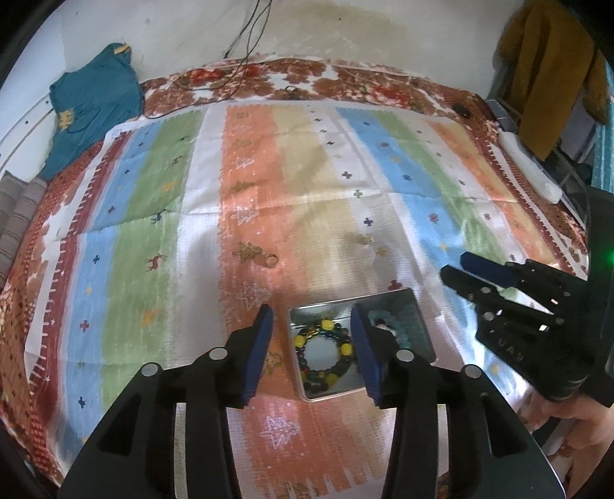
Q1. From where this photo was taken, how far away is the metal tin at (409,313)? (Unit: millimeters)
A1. 248 mm

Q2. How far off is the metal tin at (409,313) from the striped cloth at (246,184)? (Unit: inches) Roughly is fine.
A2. 13 in

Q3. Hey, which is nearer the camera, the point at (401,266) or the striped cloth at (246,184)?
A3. the point at (401,266)

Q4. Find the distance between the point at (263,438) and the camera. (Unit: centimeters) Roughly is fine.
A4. 19 cm

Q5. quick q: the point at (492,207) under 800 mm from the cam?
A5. yes

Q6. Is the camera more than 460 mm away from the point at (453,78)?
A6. yes

